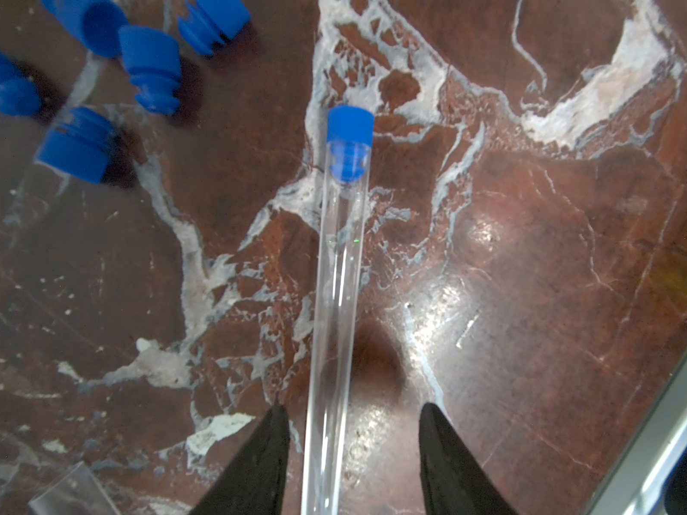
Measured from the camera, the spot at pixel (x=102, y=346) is 4 in away.
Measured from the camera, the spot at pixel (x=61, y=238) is 4 in away.
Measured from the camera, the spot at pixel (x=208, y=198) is 4 in away.
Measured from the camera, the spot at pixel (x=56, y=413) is 4 in away.
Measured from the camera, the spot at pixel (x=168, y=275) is 4 in away.
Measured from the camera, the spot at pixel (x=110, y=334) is 4 in away.
